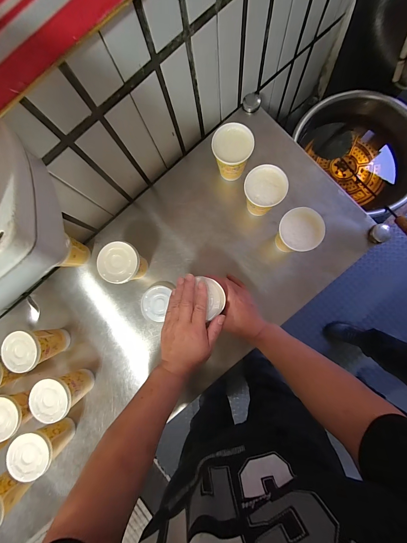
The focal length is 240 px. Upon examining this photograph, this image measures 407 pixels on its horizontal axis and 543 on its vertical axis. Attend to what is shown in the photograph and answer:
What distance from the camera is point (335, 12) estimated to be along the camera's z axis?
0.559 metres

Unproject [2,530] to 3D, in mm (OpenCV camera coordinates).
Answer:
(-426, 548, 514)

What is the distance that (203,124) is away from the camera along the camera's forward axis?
0.553 meters

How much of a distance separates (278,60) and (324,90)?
1.086 ft

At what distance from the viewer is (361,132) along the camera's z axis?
83.3cm

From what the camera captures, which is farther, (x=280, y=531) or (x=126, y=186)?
(x=126, y=186)

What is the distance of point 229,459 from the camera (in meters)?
0.309

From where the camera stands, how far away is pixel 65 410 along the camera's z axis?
44.2 cm

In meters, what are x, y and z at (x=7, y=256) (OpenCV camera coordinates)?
(-0.104, -0.008, 0.129)

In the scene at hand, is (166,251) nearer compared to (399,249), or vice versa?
(166,251)

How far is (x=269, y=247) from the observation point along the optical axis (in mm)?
538

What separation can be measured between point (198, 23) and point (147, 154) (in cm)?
22.1

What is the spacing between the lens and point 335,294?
1198mm

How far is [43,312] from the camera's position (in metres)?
0.579

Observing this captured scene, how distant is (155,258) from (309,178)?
387 mm

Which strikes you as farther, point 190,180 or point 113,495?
point 190,180

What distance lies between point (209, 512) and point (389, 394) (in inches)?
47.34

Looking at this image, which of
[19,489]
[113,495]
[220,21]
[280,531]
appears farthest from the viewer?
[19,489]

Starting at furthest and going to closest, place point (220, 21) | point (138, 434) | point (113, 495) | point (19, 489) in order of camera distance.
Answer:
1. point (19, 489)
2. point (220, 21)
3. point (138, 434)
4. point (113, 495)

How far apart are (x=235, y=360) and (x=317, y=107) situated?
67.5 cm

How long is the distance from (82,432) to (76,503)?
0.310m

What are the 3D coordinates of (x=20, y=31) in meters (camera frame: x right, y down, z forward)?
(-0.176, -0.231, 0.233)

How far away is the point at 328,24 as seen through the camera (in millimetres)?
579
